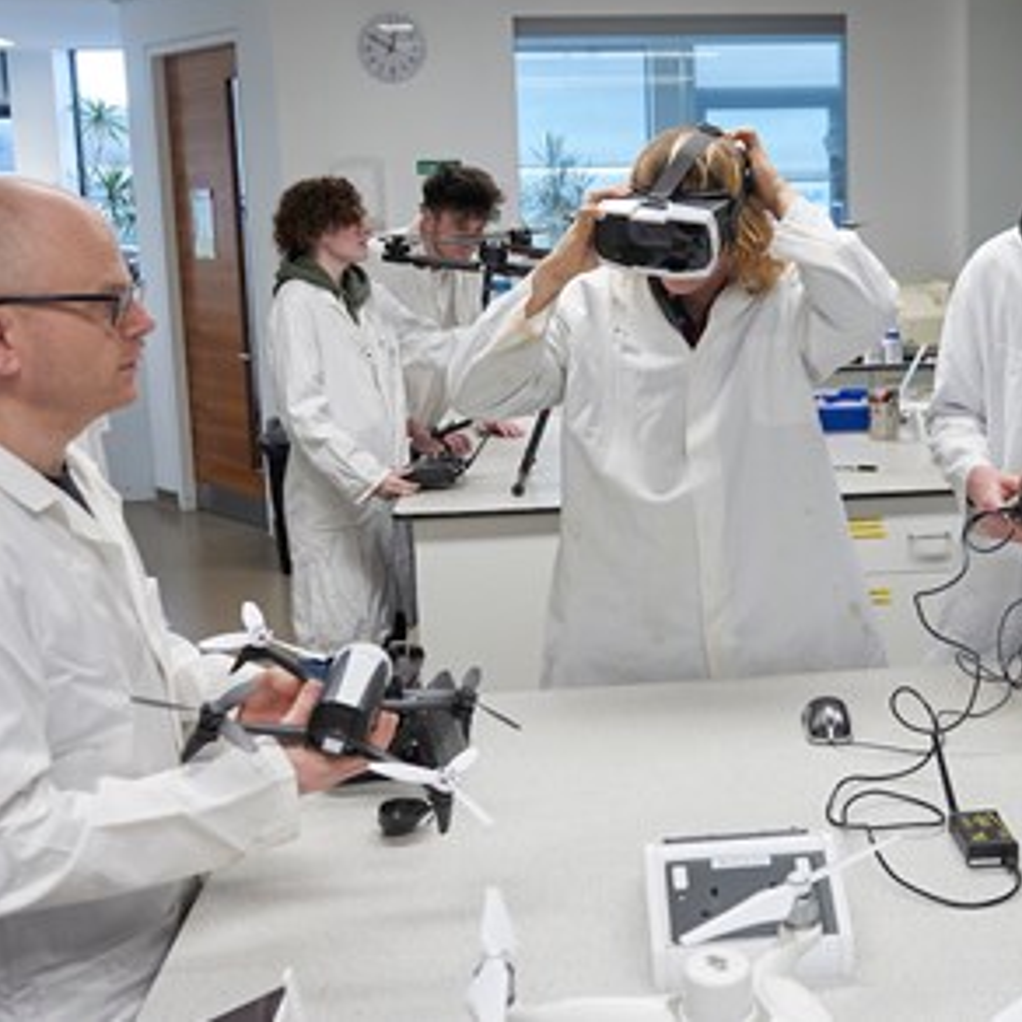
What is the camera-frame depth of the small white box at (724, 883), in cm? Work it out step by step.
Edges: (646, 910), (849, 910)
Real size across the view ≈ 18.4 cm
Size in the image = 849 − 646 = 203 px
Focal length ≈ 1400 px
Depth = focal length × real size / size in the image = 1400 × 18.4 / 203 = 126.9 cm
